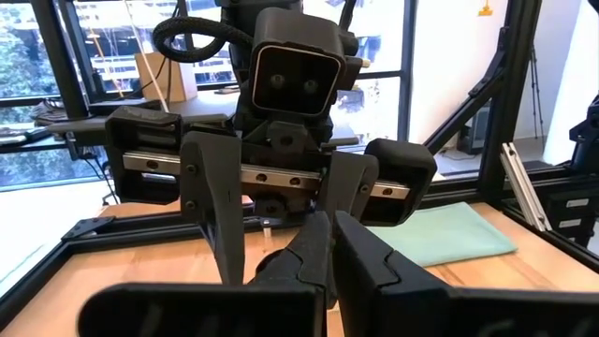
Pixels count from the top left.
point column 267, row 184 depth value: 18.2 centimetres.
line length point column 148, row 136 to point column 298, row 183: 8.7 centimetres.
larger camera distance point column 19, row 17 or point column 148, row 136: Point column 19, row 17.
shallower of point column 339, row 76 and point column 421, row 89: Point column 339, row 76.
straight-line distance point column 339, row 76 to point column 19, row 17: 332.9 centimetres.
